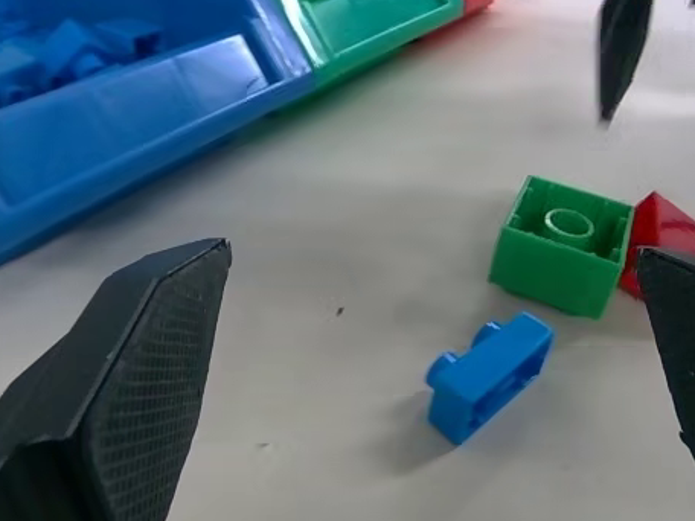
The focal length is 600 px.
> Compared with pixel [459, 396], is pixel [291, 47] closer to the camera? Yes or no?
No.
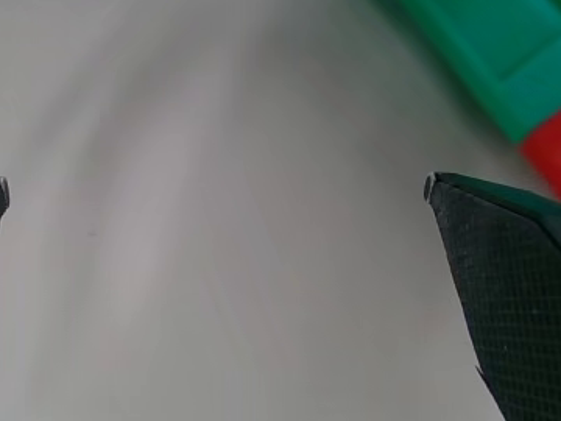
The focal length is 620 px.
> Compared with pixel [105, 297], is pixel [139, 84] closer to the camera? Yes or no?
No.
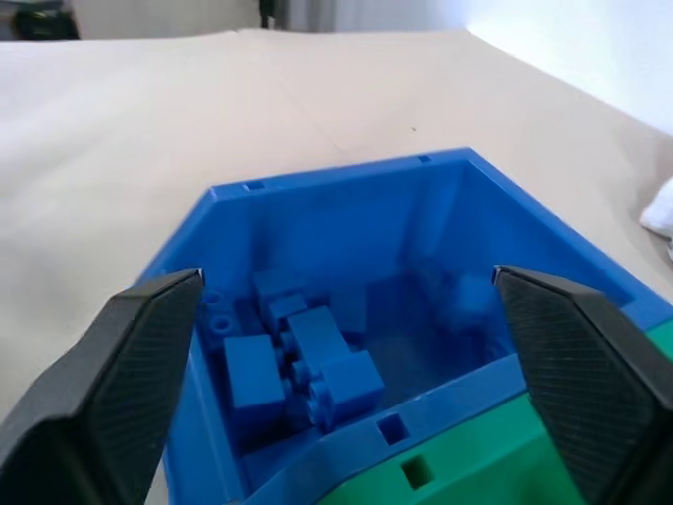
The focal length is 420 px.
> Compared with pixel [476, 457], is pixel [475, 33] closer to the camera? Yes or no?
No.
